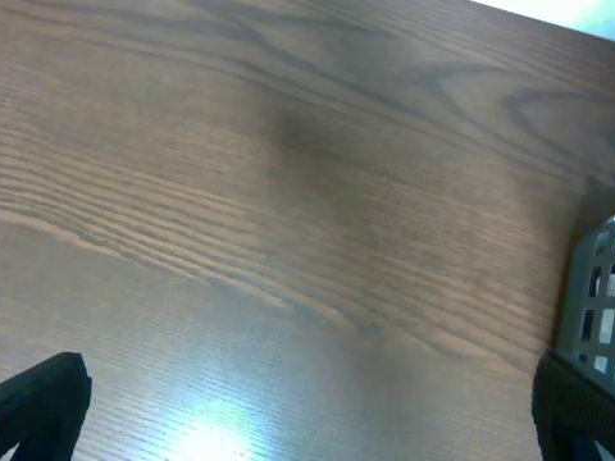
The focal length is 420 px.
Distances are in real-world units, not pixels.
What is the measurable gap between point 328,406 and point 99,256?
0.24 metres

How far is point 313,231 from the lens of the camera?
0.39 meters

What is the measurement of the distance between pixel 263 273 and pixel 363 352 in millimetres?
114

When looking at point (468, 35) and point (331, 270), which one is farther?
point (468, 35)

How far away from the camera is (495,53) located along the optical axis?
1.434 feet

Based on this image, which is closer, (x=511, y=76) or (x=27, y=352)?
(x=27, y=352)

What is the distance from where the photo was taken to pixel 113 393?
348 mm

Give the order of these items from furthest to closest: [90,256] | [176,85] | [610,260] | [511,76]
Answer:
[511,76]
[176,85]
[90,256]
[610,260]

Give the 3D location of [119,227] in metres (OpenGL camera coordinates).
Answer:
(-0.172, 0.003, -0.371)

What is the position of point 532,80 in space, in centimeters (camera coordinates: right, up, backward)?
(22.9, 15.4, -43.5)

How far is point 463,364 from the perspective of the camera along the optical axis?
37.9 centimetres

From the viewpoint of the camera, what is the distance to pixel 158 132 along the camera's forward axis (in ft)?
1.28

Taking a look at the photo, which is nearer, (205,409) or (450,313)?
(205,409)

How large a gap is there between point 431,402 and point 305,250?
0.17 m

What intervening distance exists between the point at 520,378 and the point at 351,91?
0.31 metres

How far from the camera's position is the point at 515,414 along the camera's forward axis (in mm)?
376

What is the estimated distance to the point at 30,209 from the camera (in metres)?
0.37

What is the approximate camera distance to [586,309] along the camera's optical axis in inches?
13.71

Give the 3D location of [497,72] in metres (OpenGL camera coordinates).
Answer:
(0.193, 0.161, -0.433)

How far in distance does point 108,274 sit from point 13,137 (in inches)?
6.42

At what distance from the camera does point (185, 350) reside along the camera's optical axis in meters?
0.36

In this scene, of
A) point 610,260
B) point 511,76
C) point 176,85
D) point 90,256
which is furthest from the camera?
point 511,76

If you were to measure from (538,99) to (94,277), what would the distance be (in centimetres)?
46.5
